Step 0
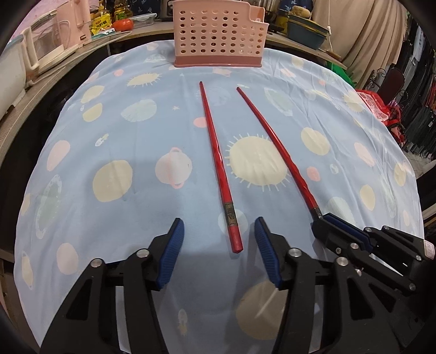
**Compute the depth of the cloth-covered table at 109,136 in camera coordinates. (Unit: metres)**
0.163 m

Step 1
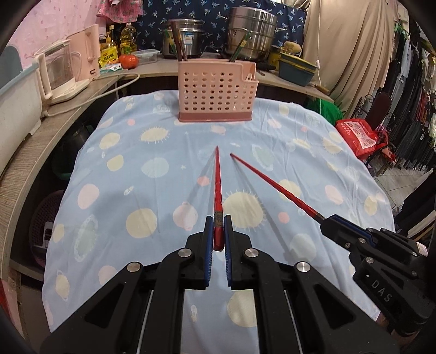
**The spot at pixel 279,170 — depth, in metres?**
0.301 m

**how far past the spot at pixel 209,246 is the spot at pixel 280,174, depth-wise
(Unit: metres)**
0.211 m

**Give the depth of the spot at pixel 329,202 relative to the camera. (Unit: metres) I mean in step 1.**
0.260 m

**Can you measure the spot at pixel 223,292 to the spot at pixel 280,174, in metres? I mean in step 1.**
0.222 m

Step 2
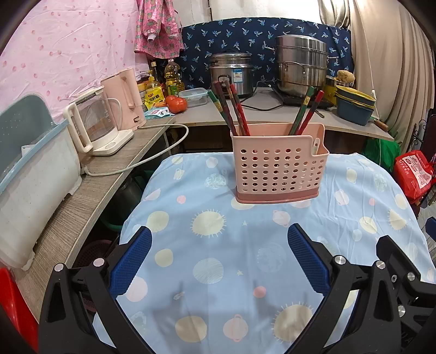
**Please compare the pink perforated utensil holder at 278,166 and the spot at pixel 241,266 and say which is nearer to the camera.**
The spot at pixel 241,266

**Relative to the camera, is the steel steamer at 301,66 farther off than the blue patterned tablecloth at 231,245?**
Yep

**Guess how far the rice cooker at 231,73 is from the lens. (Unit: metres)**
0.736 m

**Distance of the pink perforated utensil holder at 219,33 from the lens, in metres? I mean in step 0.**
0.226 m

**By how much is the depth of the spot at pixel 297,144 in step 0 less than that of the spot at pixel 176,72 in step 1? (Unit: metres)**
0.397 m

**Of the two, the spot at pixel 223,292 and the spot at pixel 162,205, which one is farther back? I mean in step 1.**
The spot at pixel 162,205

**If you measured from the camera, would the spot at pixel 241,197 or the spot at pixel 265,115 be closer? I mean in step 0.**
The spot at pixel 241,197

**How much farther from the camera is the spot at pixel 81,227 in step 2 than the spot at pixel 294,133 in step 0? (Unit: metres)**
0.051 m

